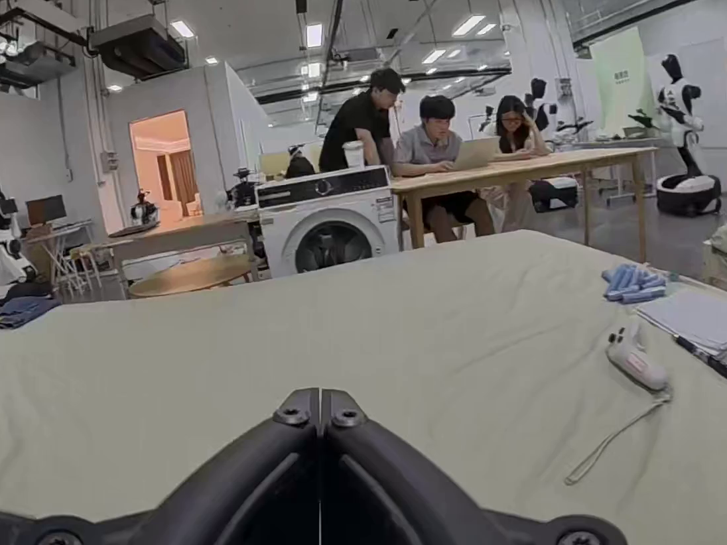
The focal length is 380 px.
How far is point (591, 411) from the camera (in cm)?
32.3
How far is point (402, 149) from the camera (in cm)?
241.4
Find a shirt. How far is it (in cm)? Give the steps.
Position in the image: (359, 112)
Opposite edges: (322, 149), (384, 110)
Span in the image = √((384 − 322)² + (149 − 110)²) = 73 px
Physical span ≈ 48.2 cm
Distance from the camera = focal length × physical span ÷ span in the image = 380 × 48.2 ÷ 73 = 250.9 cm
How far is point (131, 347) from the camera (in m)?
0.757
